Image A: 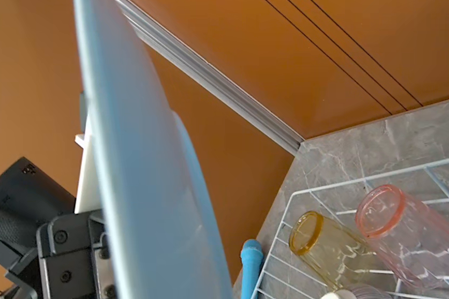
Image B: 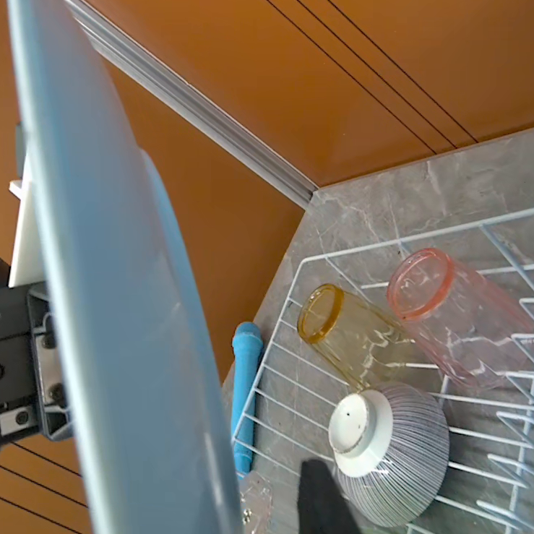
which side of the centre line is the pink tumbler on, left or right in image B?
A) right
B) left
A)
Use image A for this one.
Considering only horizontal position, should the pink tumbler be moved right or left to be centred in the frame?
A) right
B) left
B)
